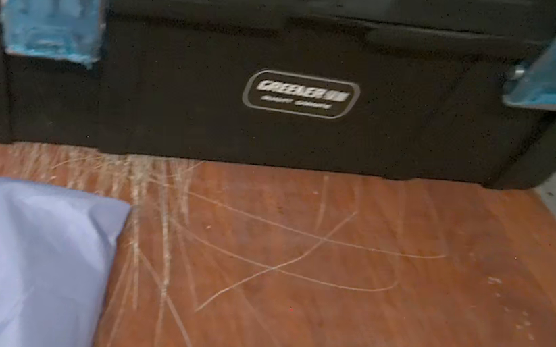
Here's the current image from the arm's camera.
The actual distance between the surface at (255, 47) and the surface at (391, 33) is close to sixty-two millimetres.
The camera sees the surface at (437, 38) at a depth of two hundred sixty-one millimetres.
The surface at (391, 140) lies at roughly three hundred five millimetres from the camera.
The camera is separated from the surface at (391, 33) by two hundred fifty-one millimetres.
